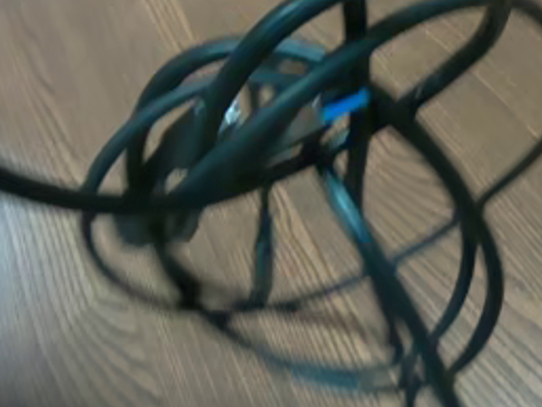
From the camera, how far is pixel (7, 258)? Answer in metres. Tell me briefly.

Pixel (7, 258) lies at roughly 0.655 metres from the camera.

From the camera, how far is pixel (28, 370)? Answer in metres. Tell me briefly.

Pixel (28, 370) lies at roughly 0.577 metres from the camera.

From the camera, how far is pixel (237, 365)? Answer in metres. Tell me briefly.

Pixel (237, 365) lies at roughly 0.528 metres from the camera.

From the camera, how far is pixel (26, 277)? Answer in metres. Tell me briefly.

Pixel (26, 277) lies at roughly 0.635 metres from the camera.

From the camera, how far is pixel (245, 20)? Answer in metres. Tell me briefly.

Pixel (245, 20) lies at roughly 0.772 metres from the camera.

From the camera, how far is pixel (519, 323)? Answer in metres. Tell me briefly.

Pixel (519, 323) lies at roughly 0.485 metres from the camera.

